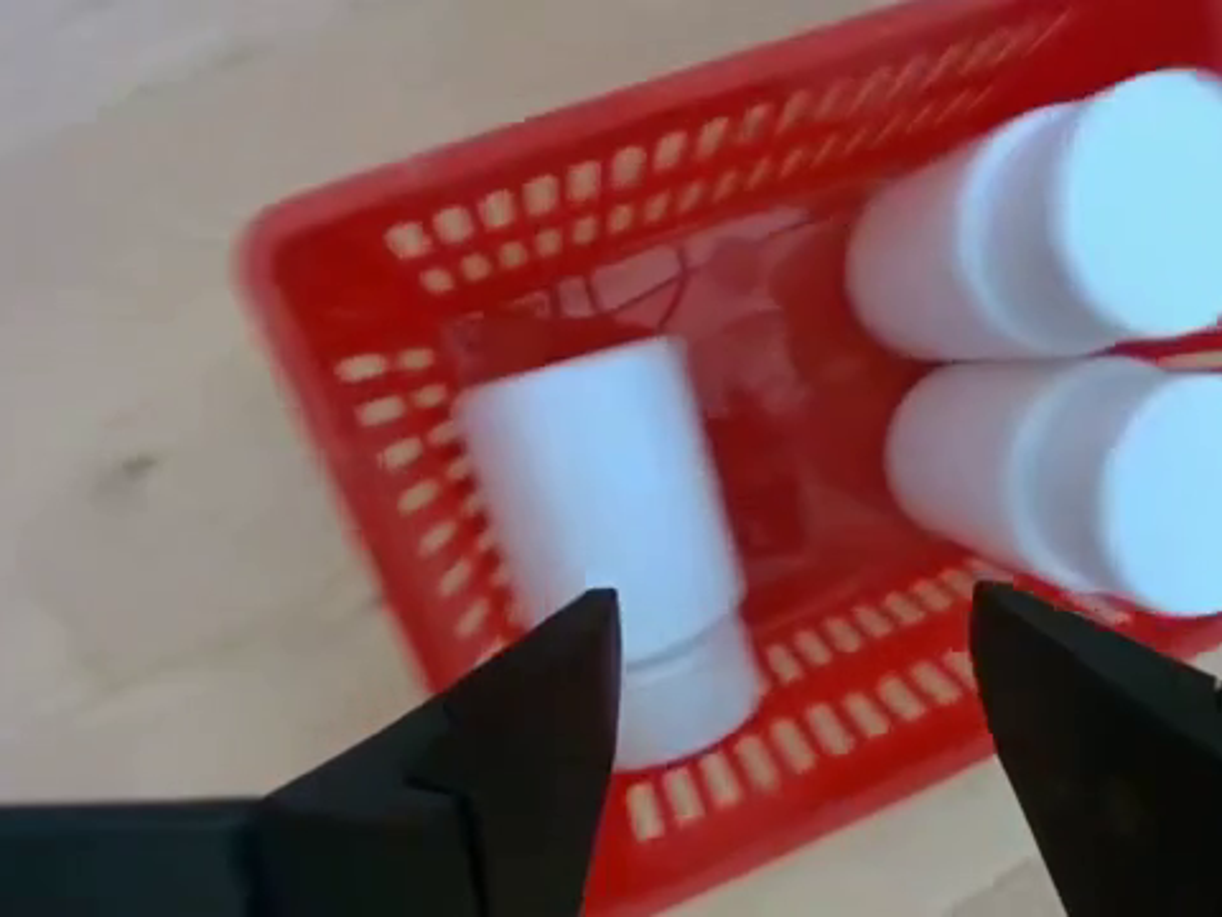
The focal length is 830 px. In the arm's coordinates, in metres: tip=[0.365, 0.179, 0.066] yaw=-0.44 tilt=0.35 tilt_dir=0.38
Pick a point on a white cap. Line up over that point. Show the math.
White cap: pixel (688, 704)
Where the gripper would land: (735, 567)
Error right in the picture ~ -0.010 m
Error up in the picture ~ -0.021 m
Picture right, in the arm's axes = (cos(yaw), sin(yaw)) = (cos(-0.44), sin(-0.44)) = (0.905, -0.426)
Picture up, in the arm's axes = (-sin(yaw), cos(yaw)) = (0.426, 0.905)
Move = error right * picture right + error up * picture up = -0.010 * (0.905, -0.426) + (-0.021) * (0.426, 0.905) = (-0.018, -0.015) m
New position = tip + move = (0.365, 0.179) + (-0.018, -0.015) = (0.347, 0.164) m
Distance to move = sqrt((-0.018)**2 + (-0.015)**2) = 0.023 m
Lined up before moving (within 0.02 m)? 0.023 >= 0.02, so no
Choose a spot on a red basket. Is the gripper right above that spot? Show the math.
Red basket: pixel (642, 215)
Where the gripper would land: (735, 567)
Error right in the picture ~ -0.012 m
Error up in the picture ~ 0.061 m
Picture right, in the arm's axes = (cos(yaw), sin(yaw)) = (cos(-0.44), sin(-0.44)) = (0.905, -0.426)
Picture up, in the arm's axes = (-sin(yaw), cos(yaw)) = (0.426, 0.905)
Move = error right * picture right + error up * picture up = -0.012 * (0.905, -0.426) + 0.061 * (0.426, 0.905) = (0.015, 0.060) m
New position = tip + move = (0.365, 0.179) + (0.015, 0.060) = (0.380, 0.239) m
Distance to move = sqrt(0.015**2 + 0.060**2) = 0.062 m
Lined up (within 0.02 m)? 0.062 >= 0.02, so no
